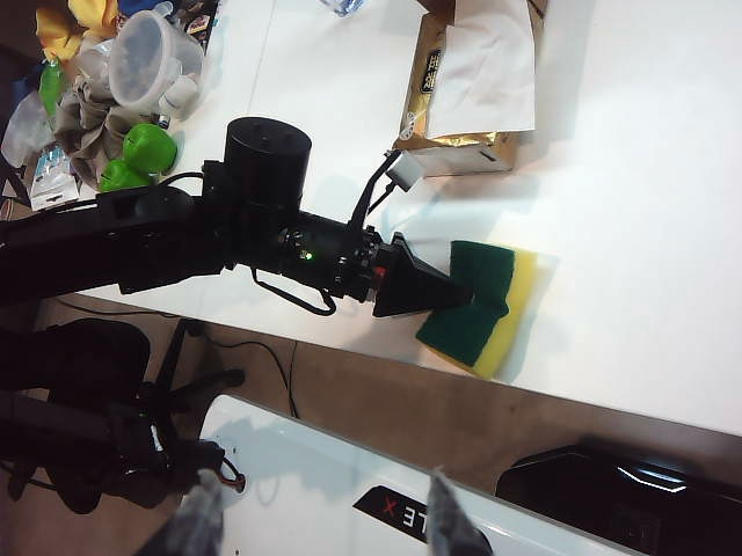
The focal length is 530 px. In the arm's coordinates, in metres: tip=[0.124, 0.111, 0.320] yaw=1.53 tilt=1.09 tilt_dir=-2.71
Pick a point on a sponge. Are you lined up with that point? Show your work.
Sponge: pixel (472, 335)
Going straight down, the gripper lands at: (705, 483)
Error right in the picture ≈ -0.134 m
Error up in the picture ≈ 0.103 m
Picture right, in the arm's axes = (cos(yaw), sin(yaw)) = (cos(1.53), sin(1.53)) = (0.041, 0.999)
Picture up, in the arm's axes = (-sin(yaw), cos(yaw)) = (-0.999, 0.041)
Move = error right · picture right + error up · picture up = -0.134 · (0.041, 0.999) + 0.103 · (-0.999, 0.041) = (-0.108, -0.130) m
Target = tip + move = (0.124, 0.111) + (-0.108, -0.130) = (0.016, -0.019) m
Distance to move = √((-0.108)² + (-0.130)²) = 0.169 m
Lined up (within 0.02 m)? 0.169 ≥ 0.02, so no
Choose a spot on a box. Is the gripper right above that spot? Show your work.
Box: pixel (465, 153)
Going straight down, the gripper lands at: (705, 483)
Error right in the picture ≈ -0.120 m
Error up in the picture ≈ 0.249 m
Picture right, in the arm's axes = (cos(yaw), sin(yaw)) = (cos(1.53), sin(1.53)) = (0.041, 0.999)
Picture up, in the arm's axes = (-sin(yaw), cos(yaw)) = (-0.999, 0.041)
Move = error right · picture right + error up · picture up = -0.120 · (0.041, 0.999) + 0.249 · (-0.999, 0.041) = (-0.254, -0.110) m
Target = tip + move = (0.124, 0.111) + (-0.254, -0.110) = (-0.130, 0.001) m
Distance to move = √((-0.254)² + (-0.110)²) = 0.277 m
Lined up (within 0.02 m)? 0.277 ≥ 0.02, so no
